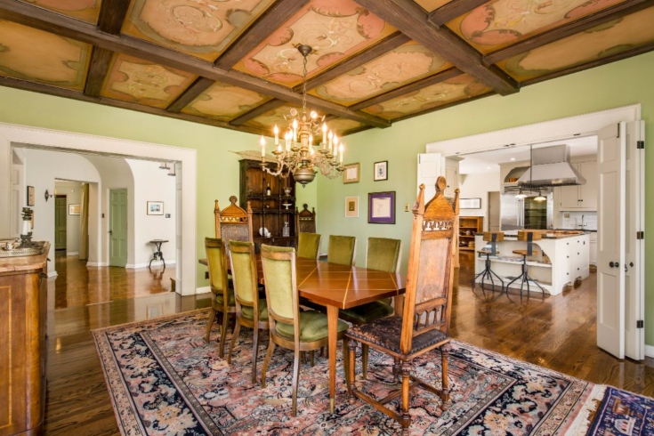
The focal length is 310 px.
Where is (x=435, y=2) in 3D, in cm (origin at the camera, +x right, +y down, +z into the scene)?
(76, -151, 218)

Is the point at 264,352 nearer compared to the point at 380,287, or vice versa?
the point at 380,287

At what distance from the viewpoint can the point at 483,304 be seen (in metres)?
4.41

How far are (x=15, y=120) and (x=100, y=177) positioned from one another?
5132 mm

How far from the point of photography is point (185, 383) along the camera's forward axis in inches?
91.6

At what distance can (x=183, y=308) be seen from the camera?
166 inches

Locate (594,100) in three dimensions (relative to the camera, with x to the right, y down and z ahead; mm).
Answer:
(2644, -1164, 3078)

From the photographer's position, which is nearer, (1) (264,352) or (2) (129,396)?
(2) (129,396)

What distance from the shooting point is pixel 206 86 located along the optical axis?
3.59m

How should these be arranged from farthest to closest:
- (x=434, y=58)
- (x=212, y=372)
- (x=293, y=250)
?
(x=434, y=58), (x=212, y=372), (x=293, y=250)

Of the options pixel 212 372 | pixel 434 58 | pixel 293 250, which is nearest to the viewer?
pixel 293 250

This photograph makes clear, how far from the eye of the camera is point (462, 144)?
4117 millimetres

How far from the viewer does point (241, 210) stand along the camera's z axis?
4066 millimetres

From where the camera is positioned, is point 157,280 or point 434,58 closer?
point 434,58

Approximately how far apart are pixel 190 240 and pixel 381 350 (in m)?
3.92

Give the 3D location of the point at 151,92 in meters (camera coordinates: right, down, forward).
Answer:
(-2.18, -1.56, 3.87)

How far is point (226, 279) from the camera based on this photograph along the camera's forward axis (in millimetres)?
2752

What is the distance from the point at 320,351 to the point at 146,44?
3.11m

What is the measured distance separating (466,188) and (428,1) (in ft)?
32.2

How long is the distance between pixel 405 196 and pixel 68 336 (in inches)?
177

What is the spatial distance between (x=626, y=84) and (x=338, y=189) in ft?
13.5

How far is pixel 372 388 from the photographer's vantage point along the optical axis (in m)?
2.27

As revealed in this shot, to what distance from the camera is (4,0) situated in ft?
6.91
